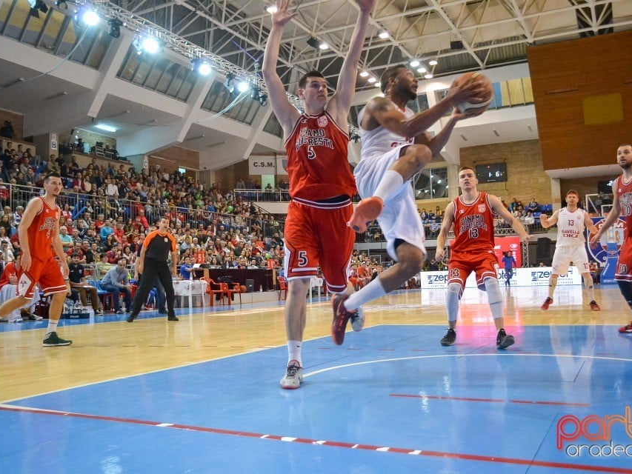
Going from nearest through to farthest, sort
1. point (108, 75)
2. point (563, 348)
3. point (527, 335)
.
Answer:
point (563, 348) < point (527, 335) < point (108, 75)

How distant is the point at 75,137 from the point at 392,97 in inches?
1072

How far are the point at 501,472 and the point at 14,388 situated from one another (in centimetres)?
342

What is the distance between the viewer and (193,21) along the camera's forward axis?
24908 mm

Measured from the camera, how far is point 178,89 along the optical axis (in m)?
27.3

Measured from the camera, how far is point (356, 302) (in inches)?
153

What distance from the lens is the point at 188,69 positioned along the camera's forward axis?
27.0 m

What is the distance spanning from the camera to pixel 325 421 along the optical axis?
9.23 ft

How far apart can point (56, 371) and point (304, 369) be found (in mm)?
2114

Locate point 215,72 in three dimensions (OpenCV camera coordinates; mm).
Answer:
(-4787, -7803, 26461)

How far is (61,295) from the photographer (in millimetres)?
6971

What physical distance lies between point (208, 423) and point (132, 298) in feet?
42.5

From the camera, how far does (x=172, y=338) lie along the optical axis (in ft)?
24.6

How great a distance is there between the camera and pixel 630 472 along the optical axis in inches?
76.8

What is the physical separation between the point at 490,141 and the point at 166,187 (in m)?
22.6

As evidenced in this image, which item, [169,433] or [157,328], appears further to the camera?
[157,328]

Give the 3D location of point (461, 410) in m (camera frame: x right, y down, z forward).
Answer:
(0.76, 0.91, 2.90)

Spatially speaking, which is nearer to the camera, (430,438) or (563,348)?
(430,438)

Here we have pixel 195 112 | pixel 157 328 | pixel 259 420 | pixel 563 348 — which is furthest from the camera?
pixel 195 112

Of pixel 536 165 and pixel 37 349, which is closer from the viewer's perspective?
pixel 37 349

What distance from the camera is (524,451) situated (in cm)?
221

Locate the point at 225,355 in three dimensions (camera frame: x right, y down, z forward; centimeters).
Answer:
(-88, 116, 544)

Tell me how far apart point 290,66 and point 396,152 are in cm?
2610
